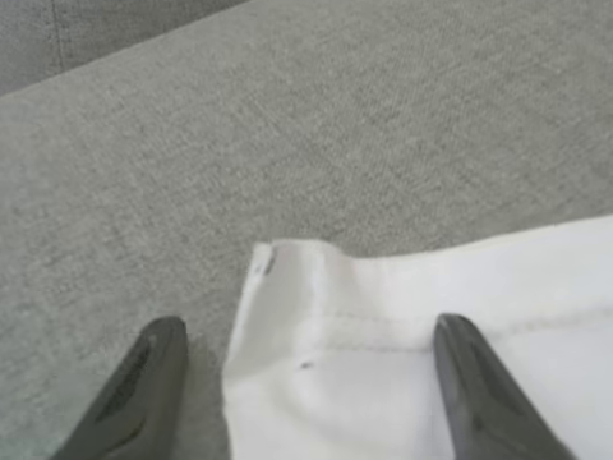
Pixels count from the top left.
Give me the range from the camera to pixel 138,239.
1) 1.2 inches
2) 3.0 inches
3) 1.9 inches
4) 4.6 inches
4
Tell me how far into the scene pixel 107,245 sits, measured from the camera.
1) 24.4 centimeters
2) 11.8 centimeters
2
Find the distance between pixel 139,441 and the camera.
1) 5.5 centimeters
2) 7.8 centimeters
2
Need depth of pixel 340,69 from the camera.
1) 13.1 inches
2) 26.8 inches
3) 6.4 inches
3
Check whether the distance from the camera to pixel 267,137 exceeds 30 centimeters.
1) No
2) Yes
1
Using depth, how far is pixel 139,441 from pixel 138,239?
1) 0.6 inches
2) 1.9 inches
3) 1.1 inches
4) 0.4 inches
2
